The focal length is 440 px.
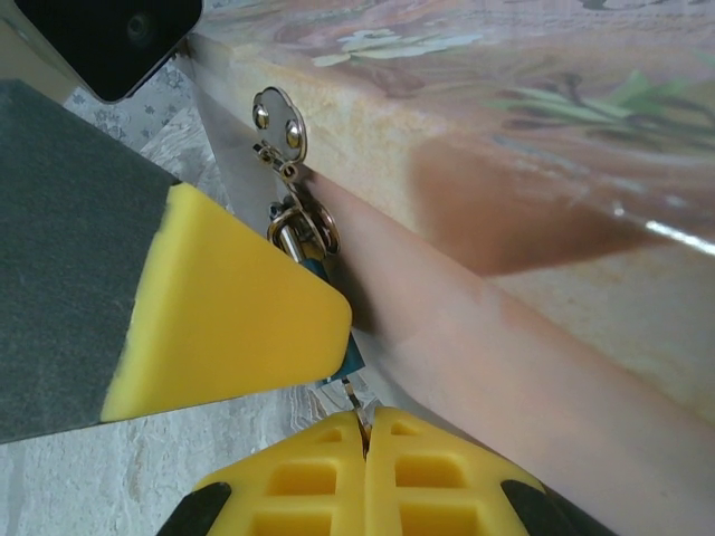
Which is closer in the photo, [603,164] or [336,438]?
[603,164]

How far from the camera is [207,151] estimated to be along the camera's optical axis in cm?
45.2

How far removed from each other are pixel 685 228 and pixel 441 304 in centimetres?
3.9

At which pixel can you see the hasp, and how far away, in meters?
(279,121), 0.081 meters

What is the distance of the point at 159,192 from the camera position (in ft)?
0.207

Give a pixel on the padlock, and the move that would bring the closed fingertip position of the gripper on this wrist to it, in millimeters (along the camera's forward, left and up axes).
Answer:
(350,356), offset (-4, 3, 17)

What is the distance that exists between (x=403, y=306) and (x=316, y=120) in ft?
0.115

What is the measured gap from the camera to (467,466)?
6.8 cm

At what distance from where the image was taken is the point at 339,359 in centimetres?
8.2

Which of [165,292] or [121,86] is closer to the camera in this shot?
[165,292]

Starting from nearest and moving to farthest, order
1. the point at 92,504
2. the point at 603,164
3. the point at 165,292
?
the point at 603,164 → the point at 165,292 → the point at 92,504

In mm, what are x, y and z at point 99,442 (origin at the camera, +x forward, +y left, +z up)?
(266, 160, -107)

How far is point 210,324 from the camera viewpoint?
64 mm

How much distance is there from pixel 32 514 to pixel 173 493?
0.366ft

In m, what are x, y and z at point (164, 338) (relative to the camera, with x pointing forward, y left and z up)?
(0.059, 0.026, -0.010)

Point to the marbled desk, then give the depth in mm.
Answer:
(112, 469), 248 mm

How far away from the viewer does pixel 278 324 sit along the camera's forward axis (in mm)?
72

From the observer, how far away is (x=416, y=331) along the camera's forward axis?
77 millimetres

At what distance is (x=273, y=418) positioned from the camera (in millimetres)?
217

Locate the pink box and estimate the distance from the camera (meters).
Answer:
(536, 168), 0.037 meters

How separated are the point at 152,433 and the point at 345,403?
127 mm

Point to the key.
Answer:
[351,393]
